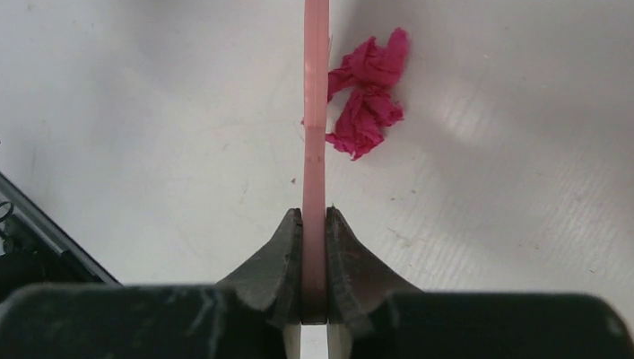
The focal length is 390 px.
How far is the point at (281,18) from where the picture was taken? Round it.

About 31 cm.

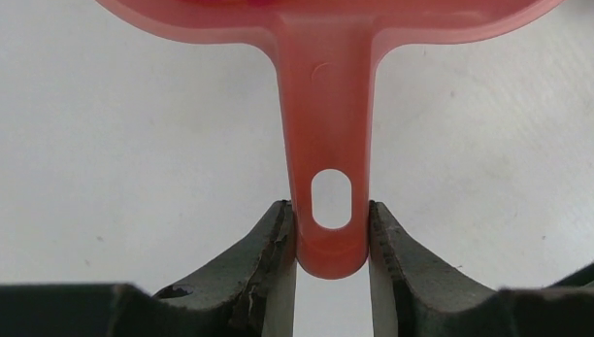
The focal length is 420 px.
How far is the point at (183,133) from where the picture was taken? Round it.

About 34 cm.

